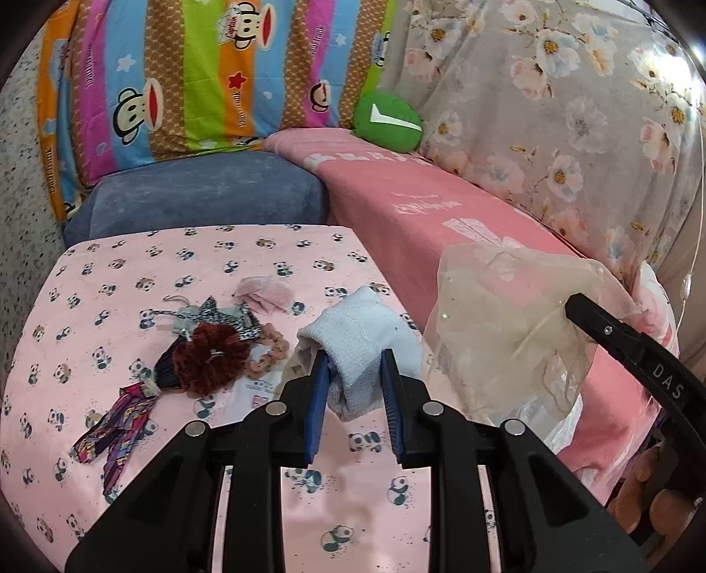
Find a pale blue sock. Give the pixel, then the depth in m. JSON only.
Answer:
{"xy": [362, 335], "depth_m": 0.126}

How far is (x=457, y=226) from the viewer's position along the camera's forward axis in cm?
62.5

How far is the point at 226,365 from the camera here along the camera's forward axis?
0.819ft

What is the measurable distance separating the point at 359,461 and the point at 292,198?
0.710 metres

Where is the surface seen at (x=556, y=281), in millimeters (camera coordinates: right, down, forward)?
(127, -3, 135)

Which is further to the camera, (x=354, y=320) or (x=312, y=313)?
(x=312, y=313)

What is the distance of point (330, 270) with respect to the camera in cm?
45.4

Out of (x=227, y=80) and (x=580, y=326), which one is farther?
(x=227, y=80)

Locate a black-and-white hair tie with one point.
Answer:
(212, 313)

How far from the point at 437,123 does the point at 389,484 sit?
1.339m

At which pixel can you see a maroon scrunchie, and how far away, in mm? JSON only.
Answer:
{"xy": [208, 357], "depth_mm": 243}

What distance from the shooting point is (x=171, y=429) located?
20.3 centimetres

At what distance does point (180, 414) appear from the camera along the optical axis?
0.219 meters

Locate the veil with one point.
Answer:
[508, 326]

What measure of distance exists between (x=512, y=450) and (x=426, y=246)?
0.546 m

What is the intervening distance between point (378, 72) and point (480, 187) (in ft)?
2.496

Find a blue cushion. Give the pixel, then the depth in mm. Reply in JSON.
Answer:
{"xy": [199, 199], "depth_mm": 582}

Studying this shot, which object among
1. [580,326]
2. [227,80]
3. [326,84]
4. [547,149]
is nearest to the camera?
[580,326]

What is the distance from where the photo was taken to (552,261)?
141 mm

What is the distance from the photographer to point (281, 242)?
0.486 meters

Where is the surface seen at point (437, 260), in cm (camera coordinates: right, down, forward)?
(17.7, -5.5, 55.6)

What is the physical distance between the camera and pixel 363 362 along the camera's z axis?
11.8 cm

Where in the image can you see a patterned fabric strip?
(115, 423)
